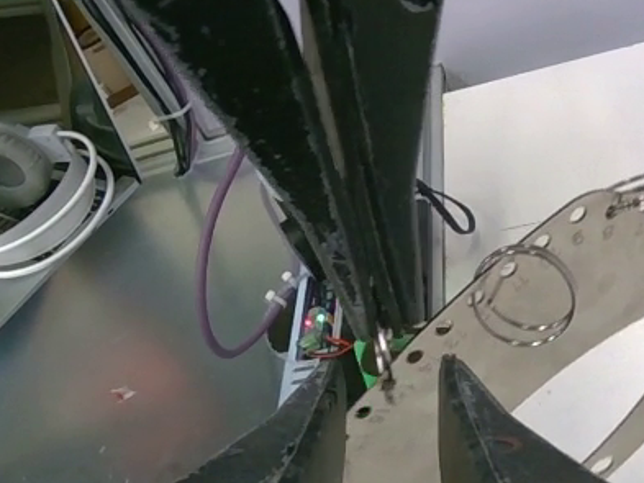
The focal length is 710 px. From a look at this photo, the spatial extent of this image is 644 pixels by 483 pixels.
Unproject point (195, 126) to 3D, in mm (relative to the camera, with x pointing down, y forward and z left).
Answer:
(-126, 817, 137)

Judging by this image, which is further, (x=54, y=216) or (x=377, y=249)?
(x=54, y=216)

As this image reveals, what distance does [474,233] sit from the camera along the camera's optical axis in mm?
562

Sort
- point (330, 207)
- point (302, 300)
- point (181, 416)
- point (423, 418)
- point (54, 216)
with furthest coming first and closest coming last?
1. point (54, 216)
2. point (302, 300)
3. point (181, 416)
4. point (423, 418)
5. point (330, 207)

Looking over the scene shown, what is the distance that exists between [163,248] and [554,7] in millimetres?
455

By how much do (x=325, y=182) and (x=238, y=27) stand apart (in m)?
0.03

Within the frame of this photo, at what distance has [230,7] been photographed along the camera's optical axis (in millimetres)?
96

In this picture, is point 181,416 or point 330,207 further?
point 181,416

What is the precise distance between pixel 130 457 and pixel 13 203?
1.292ft

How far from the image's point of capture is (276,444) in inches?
3.78

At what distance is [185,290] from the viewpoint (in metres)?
0.66

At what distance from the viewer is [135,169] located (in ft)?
2.60

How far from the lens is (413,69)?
0.11 m

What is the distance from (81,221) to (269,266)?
22.6cm

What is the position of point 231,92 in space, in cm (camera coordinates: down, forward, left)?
(-2.2, 10.7, 1.3)

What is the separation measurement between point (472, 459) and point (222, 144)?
739mm

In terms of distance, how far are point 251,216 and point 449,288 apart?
240 millimetres

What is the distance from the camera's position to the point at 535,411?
0.43 m

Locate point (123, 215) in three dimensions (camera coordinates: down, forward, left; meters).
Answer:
(-0.027, 0.789, 0.210)

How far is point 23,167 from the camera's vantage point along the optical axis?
0.81 metres

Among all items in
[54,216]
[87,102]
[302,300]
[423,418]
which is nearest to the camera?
[423,418]

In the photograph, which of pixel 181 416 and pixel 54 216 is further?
pixel 54 216

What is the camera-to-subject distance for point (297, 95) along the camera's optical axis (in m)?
0.11
